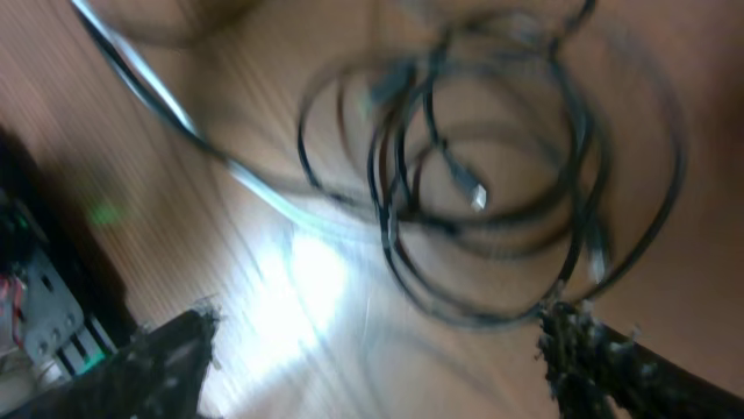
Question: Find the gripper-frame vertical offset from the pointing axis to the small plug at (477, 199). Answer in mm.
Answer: down 25 mm

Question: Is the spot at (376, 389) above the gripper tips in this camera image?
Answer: nope

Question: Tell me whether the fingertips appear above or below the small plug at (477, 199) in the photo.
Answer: below

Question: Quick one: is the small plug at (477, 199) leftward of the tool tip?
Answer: nope

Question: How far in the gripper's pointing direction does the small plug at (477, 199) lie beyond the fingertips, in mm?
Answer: approximately 153 mm

